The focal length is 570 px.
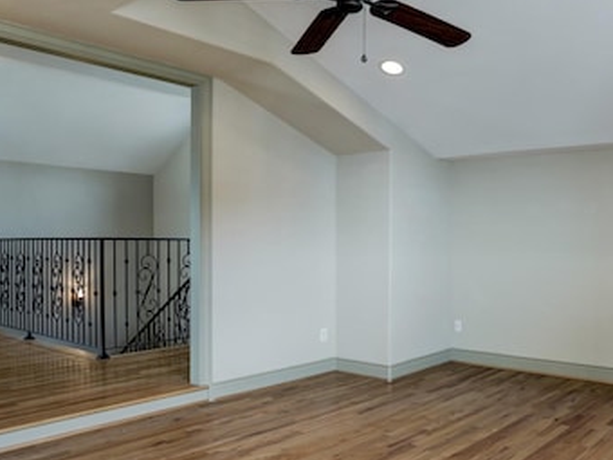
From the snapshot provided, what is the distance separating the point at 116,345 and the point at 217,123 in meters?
6.25

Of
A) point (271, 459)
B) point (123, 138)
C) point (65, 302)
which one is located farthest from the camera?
point (123, 138)

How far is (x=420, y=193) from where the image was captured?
5.64 metres

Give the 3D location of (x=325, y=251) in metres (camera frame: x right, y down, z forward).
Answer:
(0.21, 0.22, 5.66)

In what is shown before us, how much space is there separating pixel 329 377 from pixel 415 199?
6.29ft

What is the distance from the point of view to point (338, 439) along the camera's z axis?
3688 mm

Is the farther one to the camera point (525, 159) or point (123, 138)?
point (123, 138)

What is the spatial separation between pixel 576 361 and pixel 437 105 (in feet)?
8.91

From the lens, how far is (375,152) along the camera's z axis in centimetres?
537

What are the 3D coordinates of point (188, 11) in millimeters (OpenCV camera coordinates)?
(-725, -1386, 3874)

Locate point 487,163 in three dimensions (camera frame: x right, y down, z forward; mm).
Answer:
(1883, -691, 5737)

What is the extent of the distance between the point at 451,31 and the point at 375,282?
2.92m

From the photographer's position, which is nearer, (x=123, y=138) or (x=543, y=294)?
(x=543, y=294)

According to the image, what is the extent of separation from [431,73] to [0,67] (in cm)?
559

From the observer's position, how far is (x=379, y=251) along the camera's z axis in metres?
5.34

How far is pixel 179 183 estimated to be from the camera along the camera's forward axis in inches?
412

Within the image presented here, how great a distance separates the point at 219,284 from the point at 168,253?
5.33 meters

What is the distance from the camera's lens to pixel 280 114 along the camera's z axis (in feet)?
17.0

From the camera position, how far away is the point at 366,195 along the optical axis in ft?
17.9

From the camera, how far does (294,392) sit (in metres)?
4.91

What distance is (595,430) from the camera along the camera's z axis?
3620 millimetres

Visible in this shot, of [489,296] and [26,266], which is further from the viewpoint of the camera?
[26,266]

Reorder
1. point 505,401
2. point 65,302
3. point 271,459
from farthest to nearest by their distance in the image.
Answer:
point 65,302 → point 505,401 → point 271,459
